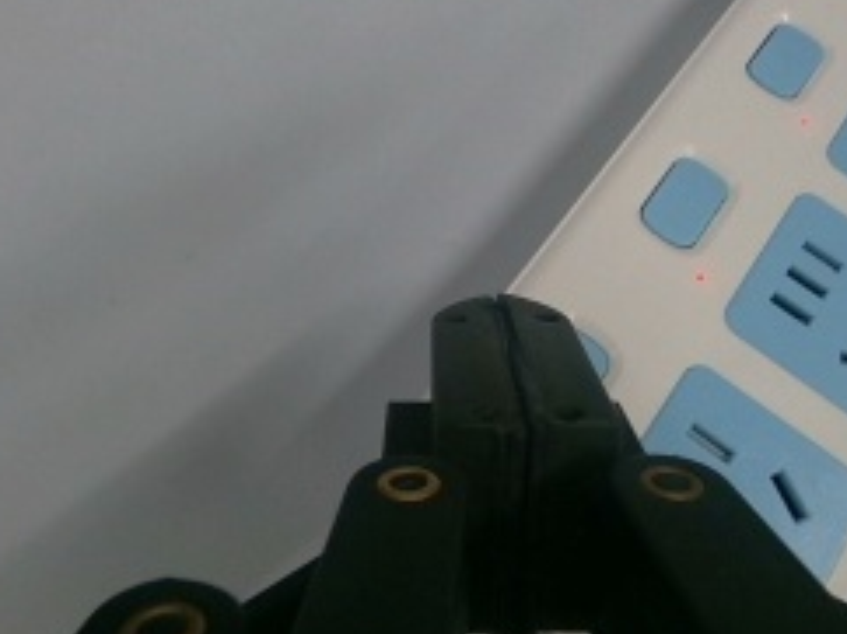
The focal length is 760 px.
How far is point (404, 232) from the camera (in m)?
0.164
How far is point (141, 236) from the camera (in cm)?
15.8
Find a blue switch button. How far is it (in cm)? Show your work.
Location: (792, 54)
Endpoints: (764, 46), (810, 78)
Size in pixels = √((810 − 764)² + (78 − 46)²) = 56 px
Physical size ≈ 1.1 cm
Depth = focal length × physical size ÷ size in pixels = 760 × 1.1 ÷ 56 = 14.9 cm
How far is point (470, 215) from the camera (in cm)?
16.7
